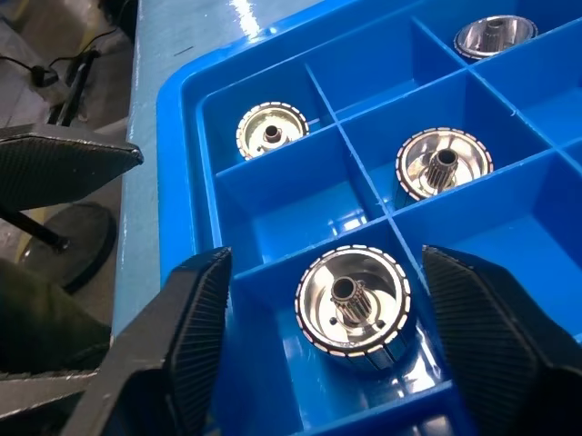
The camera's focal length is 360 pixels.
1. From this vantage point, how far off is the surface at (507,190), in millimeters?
Relative to the camera, the surface at (507,190) sits at a depth of 121 mm.
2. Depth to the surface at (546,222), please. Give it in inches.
The camera sees the surface at (546,222) at a depth of 5.1 in.
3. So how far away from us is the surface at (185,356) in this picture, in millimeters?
The surface at (185,356) sits 66 mm from the camera.
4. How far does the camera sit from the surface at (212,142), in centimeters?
The surface at (212,142) appears at a camera distance of 16.8 cm.
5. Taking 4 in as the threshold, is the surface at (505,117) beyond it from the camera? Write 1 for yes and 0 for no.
1
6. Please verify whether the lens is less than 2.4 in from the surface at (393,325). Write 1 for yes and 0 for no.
0
